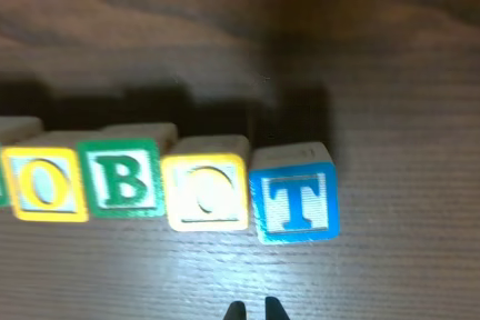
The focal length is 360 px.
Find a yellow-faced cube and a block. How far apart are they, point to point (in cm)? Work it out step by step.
Yellow-faced cube: pixel (42, 172), depth ~ 13.3 cm
Block: pixel (291, 173), depth ~ 12.5 cm
Offset across the image ~ 9.1 cm
Depth offset = 13.3 - 12.5 = 0.8 cm
Distance = sqrt(offset across the image**2 + depth offset**2) = sqrt(9.1**2 + 0.8**2) = 9.1 cm
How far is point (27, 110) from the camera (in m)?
0.156
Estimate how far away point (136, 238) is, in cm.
17.5
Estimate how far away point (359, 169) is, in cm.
15.4
